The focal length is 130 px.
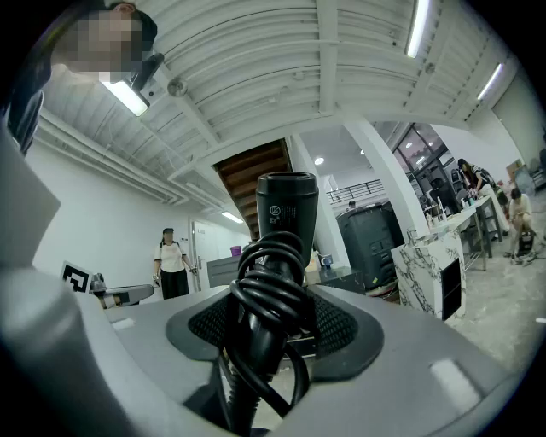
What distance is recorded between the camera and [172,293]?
1658 mm

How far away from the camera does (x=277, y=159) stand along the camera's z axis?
7.161ft

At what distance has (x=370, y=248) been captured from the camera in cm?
119.9

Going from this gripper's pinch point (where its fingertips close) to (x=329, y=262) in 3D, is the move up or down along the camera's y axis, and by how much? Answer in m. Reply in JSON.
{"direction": "down", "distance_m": 0.285}

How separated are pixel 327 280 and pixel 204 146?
2.316 meters

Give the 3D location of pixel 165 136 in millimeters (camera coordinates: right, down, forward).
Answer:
(-1544, -1201, 1313)

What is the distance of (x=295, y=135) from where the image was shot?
1.724 m

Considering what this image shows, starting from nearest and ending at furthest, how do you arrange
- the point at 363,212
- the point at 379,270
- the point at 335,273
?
1. the point at 335,273
2. the point at 379,270
3. the point at 363,212

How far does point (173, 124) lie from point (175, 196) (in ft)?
4.534

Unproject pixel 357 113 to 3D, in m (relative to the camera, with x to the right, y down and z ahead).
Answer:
(1.256, -1.599, 1.379)

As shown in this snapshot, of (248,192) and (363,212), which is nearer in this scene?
(363,212)

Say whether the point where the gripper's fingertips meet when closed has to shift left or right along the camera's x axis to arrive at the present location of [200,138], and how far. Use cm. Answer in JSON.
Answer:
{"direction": "left", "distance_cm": 108.7}

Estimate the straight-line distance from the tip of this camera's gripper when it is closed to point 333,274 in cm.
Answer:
72.0

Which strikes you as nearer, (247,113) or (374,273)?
(374,273)

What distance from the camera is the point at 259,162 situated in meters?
2.190

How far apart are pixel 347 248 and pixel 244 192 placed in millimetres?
2006

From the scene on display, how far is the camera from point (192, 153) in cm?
176.4

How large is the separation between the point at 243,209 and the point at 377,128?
657.4 cm

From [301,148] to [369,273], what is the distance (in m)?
1.781

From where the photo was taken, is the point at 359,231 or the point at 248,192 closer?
the point at 359,231

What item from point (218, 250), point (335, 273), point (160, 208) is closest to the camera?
point (335, 273)

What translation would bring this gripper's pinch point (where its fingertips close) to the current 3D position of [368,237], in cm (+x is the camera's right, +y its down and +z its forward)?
(106.4, 14.1, 113.9)

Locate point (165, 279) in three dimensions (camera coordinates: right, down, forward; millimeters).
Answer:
(-1770, 975, 1646)

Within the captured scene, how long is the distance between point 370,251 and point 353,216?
43.7 centimetres

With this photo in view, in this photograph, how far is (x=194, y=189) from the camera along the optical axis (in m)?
2.178

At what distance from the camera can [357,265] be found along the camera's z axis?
4.133 feet

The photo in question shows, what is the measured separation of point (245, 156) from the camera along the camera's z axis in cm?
205.1
